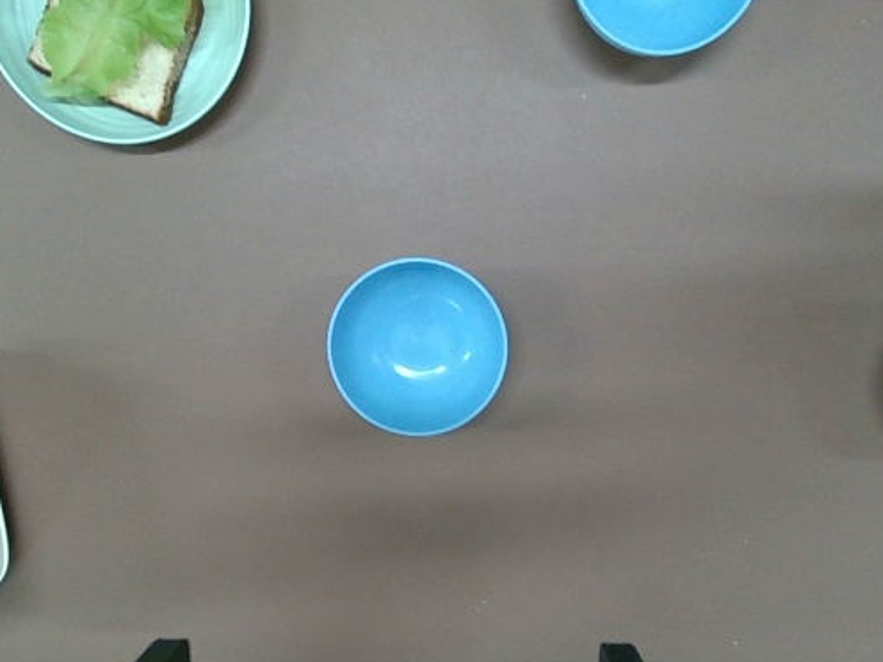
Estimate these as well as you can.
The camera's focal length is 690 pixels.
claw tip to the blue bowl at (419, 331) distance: 40.0cm
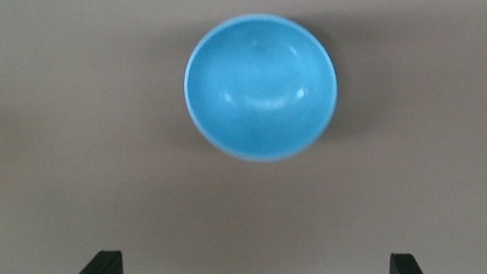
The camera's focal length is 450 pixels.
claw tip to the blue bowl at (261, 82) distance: 28.1cm
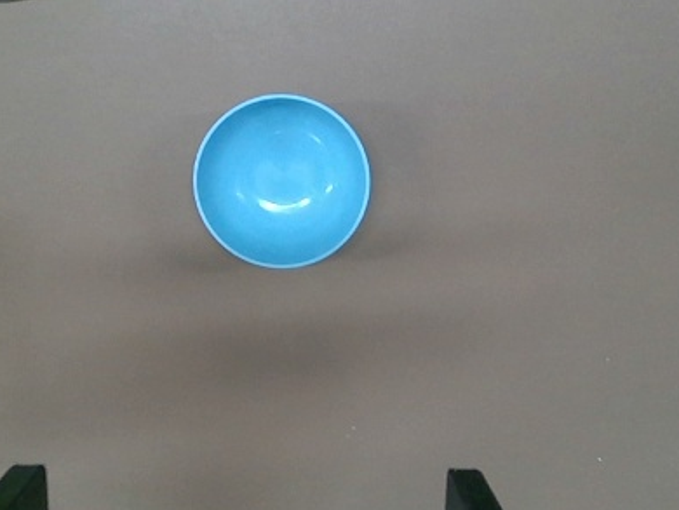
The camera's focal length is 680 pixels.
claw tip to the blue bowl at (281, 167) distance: 39.9cm
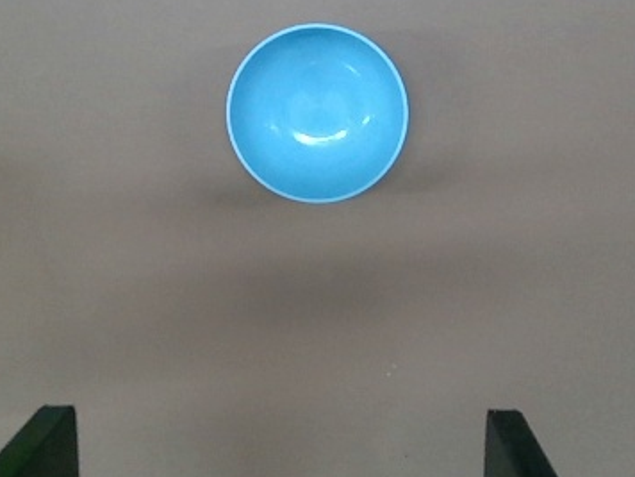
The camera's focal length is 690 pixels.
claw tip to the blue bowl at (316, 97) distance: 39.8cm
